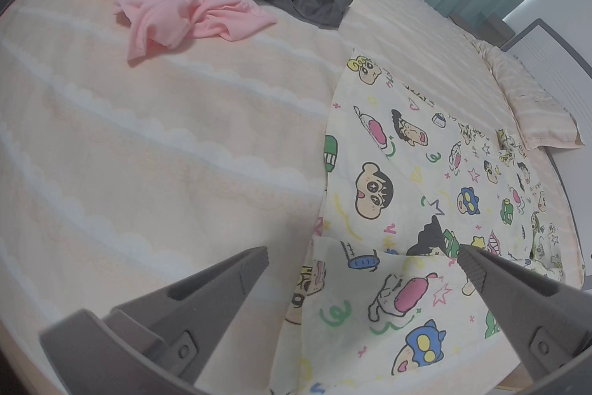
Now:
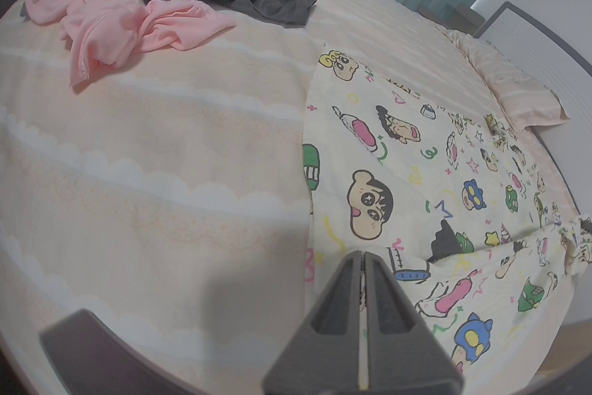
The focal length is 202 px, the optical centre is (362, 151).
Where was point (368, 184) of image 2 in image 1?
[374, 175]
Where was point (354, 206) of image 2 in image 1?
[360, 190]
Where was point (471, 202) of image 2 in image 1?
[465, 207]
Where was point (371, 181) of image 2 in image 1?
[377, 173]
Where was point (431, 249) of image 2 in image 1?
[417, 238]
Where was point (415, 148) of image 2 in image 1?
[420, 151]
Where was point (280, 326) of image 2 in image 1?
[288, 273]
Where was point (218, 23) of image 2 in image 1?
[262, 19]
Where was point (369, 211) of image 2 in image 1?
[372, 196]
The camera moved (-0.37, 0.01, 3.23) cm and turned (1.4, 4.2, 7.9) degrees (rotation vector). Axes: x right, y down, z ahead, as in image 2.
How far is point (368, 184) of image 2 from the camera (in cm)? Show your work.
Match in image 1: (374, 175)
Lens distortion: small
With the camera's turn undone = (374, 175) rotated by (-1.4, -4.2, -7.9) degrees = (363, 179)
Shift in x = 363 - 368 = -5 px, too small to triangulate
Depth ≈ 15.0 cm
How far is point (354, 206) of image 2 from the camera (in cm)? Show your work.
Match in image 1: (360, 190)
Lens distortion: small
With the camera's turn undone = (360, 190) rotated by (-1.4, -4.2, -7.9) degrees = (351, 196)
Shift in y = 196 - 206 = -10 px
Pixels from centre = 196 - 151 = 45 px
Depth = (focal length * move down - pixels from centre * move ahead) / shift = (202 * 0.01 - 45 * 3.23) / (-10) = (2.02 - 145.35) / (-10) = -143.33 / (-10) = 14.3 cm
